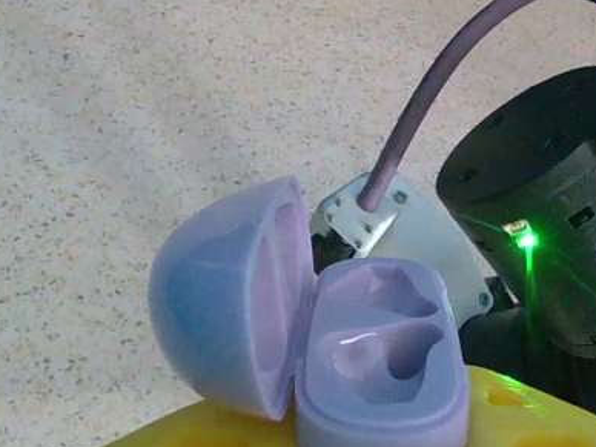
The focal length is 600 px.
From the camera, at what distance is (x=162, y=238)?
337 mm

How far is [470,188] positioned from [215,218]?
93 millimetres

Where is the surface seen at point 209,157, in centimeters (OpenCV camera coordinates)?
(-5.3, -4.1, 37.3)

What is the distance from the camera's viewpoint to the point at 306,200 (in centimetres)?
37.9

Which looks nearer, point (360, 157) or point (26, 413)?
point (26, 413)

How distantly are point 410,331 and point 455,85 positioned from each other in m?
0.448

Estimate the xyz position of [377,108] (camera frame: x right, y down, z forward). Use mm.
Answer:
(60, -87, 443)

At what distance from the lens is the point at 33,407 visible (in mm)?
280

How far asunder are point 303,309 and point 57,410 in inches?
9.25

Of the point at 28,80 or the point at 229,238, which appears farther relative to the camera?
the point at 28,80

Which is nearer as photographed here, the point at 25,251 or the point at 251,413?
the point at 251,413

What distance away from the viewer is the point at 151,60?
0.397 metres

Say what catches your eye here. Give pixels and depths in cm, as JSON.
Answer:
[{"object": "lid", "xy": [229, 294], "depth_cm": 6.6}, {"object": "charging case", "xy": [375, 407], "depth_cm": 6.4}]

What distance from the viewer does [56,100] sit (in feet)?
1.182

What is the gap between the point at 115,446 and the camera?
0.072 metres

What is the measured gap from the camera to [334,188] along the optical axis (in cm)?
39.2

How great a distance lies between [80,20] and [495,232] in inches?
13.36

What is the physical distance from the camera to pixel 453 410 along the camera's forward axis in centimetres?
6.3
